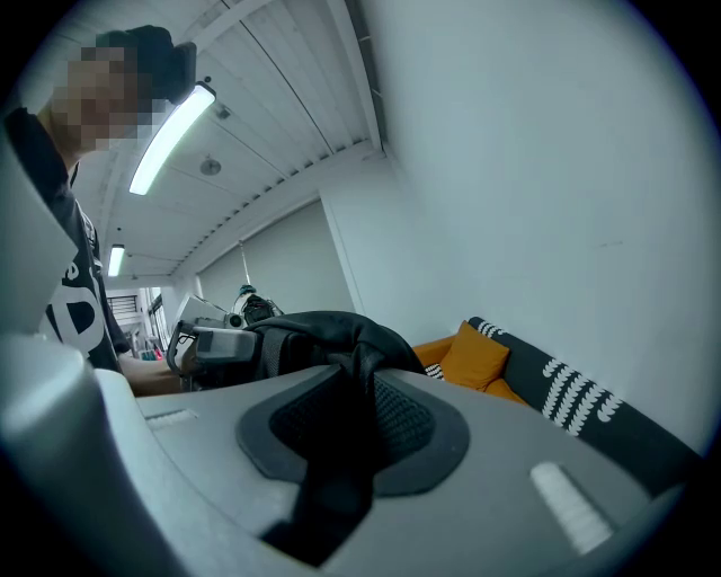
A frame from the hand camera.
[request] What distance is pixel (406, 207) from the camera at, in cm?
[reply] 175.7
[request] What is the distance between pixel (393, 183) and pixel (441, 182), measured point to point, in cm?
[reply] 103.1
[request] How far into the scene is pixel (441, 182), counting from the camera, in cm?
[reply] 90.9
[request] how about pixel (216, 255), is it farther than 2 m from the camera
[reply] yes
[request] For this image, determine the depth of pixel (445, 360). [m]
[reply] 0.999
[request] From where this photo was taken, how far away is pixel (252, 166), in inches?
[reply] 64.1
